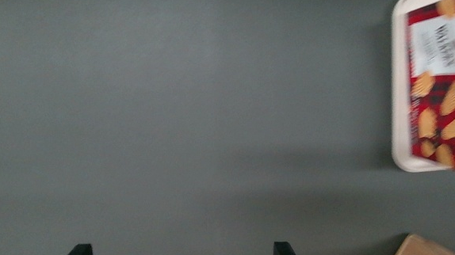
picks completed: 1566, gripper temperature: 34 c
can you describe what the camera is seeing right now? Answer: it's a mostly empty, plain surface seen from above. a container with a printed label is partly in view on the right, and the corner of something else shows at the bottom right. two dark tips, probably the gripper's, poke in along the bottom edge.
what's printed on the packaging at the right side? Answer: it has golden-brown, biscuit-like shapes on a red background, plus a white patch with dark markings.
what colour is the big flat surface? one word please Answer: grey
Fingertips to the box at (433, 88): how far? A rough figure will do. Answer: 0.45 m
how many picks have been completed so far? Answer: 1566 picks
